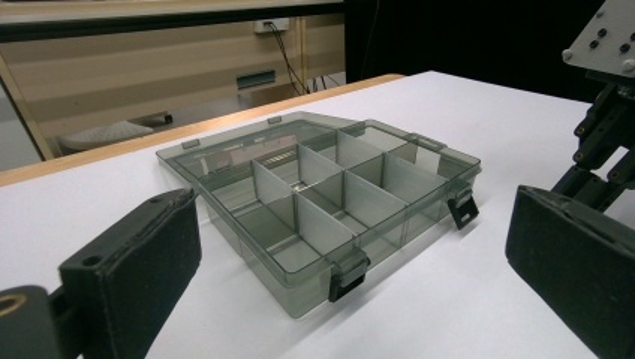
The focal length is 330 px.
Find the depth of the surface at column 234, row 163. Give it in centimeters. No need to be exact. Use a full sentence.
From where the picture was taken, the surface at column 234, row 163 is about 35 centimeters away.
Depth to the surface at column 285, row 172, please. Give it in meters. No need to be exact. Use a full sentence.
The surface at column 285, row 172 has a depth from the camera of 0.31 meters.
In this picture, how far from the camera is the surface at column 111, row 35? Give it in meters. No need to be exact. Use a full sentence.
The distance from the camera to the surface at column 111, row 35 is 1.11 meters.
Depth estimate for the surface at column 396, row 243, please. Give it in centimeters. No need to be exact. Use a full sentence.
The distance from the camera to the surface at column 396, row 243 is 23 centimeters.
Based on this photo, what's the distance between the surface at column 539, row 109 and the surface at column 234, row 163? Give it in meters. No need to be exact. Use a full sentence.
The direct distance between the surface at column 539, row 109 and the surface at column 234, row 163 works out to 0.46 meters.
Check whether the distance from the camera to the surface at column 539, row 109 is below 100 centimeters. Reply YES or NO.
YES
